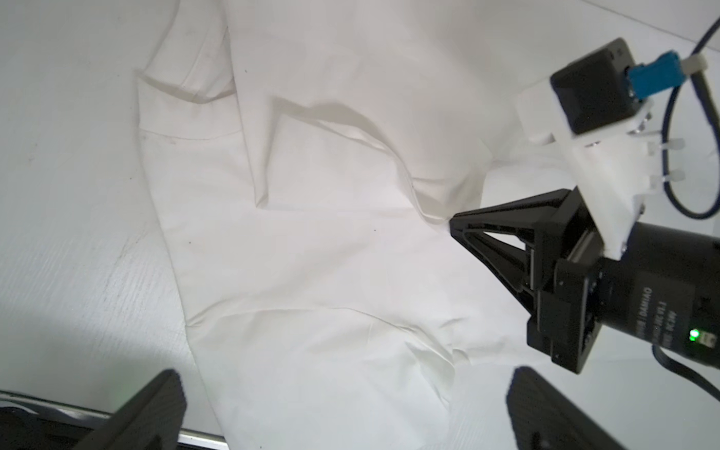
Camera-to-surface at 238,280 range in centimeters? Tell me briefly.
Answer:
Roughly 27.5 centimeters from the viewpoint.
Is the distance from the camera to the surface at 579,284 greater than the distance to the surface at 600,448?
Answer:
yes
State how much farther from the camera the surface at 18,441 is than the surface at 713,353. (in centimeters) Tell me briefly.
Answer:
It's 6.7 centimeters farther away.
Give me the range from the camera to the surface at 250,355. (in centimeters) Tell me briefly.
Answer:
Its depth is about 28.7 centimeters.
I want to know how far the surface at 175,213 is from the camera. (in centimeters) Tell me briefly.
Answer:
Its depth is about 25.2 centimeters.
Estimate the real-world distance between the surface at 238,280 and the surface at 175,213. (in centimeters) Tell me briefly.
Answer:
My estimate is 6.7 centimeters.
